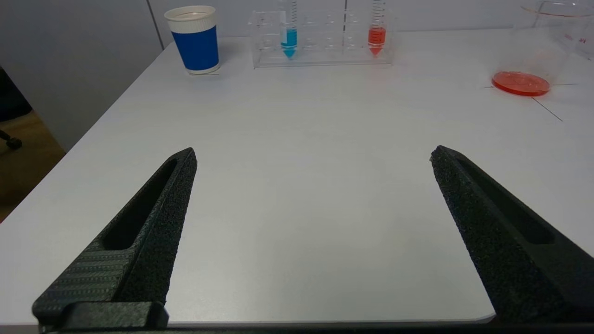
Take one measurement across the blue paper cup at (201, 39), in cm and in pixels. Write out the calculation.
Real size ≈ 6.5 cm
Opposite edges: (175, 41), (216, 38)
Size in pixels = √((216 - 175)² + (41 - 38)²) = 41 px
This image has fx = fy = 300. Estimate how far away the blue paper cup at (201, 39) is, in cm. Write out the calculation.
Depth = focal length · real size / size in pixels = 300 · 6.5 / 41 = 47.6 cm
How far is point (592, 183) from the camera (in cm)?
29.7
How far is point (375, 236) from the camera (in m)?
0.259
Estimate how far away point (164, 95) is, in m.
0.465
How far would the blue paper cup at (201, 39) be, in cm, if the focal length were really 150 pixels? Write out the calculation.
Depth = focal length · real size / size in pixels = 150 · 6.5 / 41 = 23.8 cm
